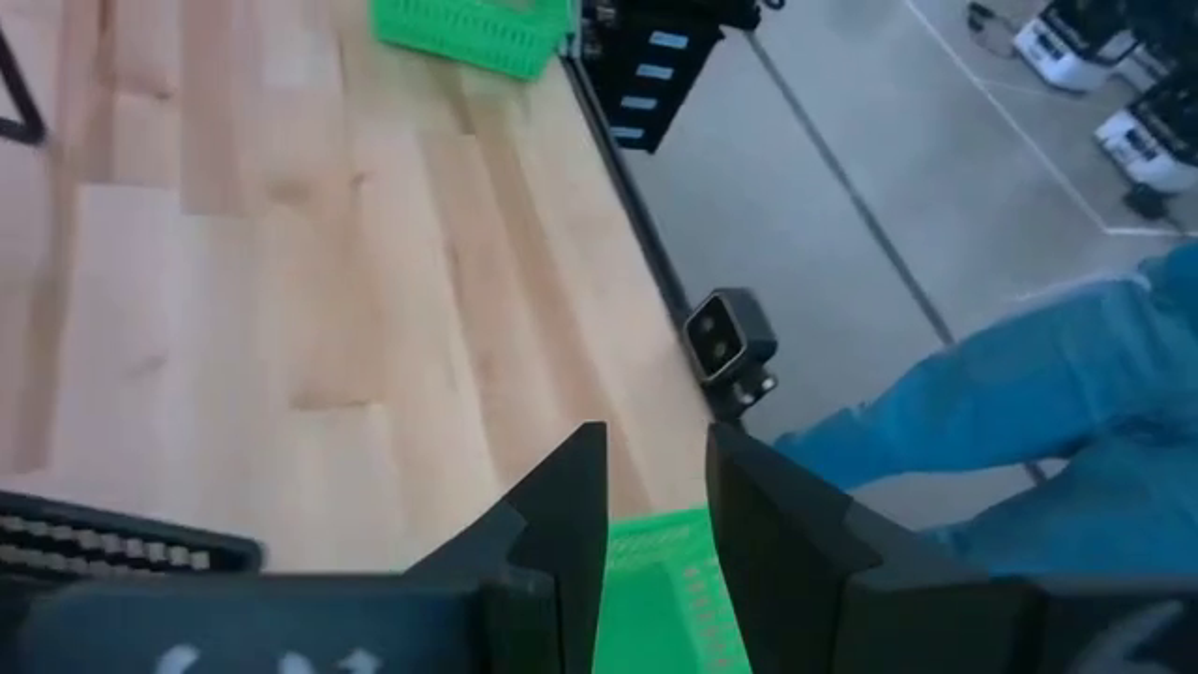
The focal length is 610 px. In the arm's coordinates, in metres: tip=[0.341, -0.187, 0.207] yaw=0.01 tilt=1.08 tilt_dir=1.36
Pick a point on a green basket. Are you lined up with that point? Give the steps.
Green basket: pixel (496, 36)
Going straight down, the gripper lands at: (448, 670)
Gap right in the image ~ -0.043 m (measured parallel to the ground, though from here the point appears right of the landing spot)
Gap up in the image ~ 0.424 m
Image right, in the arm's axes = (cos(yaw), sin(yaw)) = (cos(0.01), sin(0.01)) = (1.000, 0.010)
Image up, in the arm's axes = (-sin(yaw), cos(yaw)) = (-0.010, 1.000)
Move = gap right * image right + gap up * image up = -0.043 * (1.000, 0.010) + 0.424 * (-0.010, 1.000) = (-0.047, 0.424) m
New position = tip + move = (0.341, -0.187) + (-0.047, 0.424) = (0.294, 0.237) m
Distance to move = sqrt((-0.047)**2 + 0.424**2) = 0.427 m
Lined up (within 0.02 m)? 0.427 >= 0.02, so no
